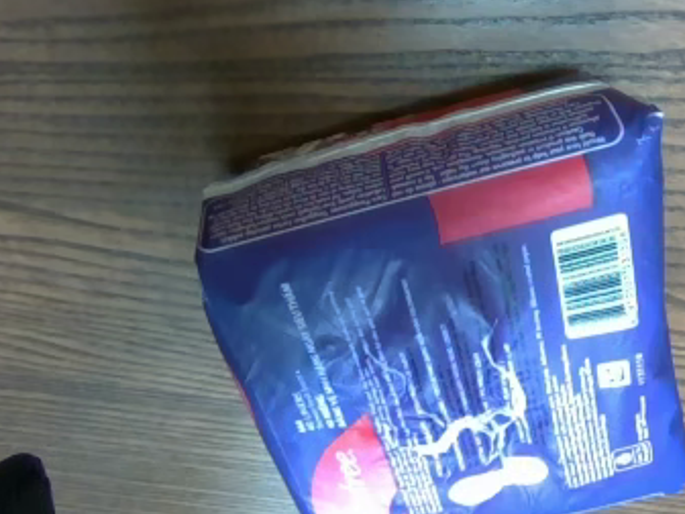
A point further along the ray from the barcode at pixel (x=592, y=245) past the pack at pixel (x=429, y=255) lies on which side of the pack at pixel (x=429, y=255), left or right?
Left

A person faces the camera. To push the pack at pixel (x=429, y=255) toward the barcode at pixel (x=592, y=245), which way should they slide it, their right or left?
Left

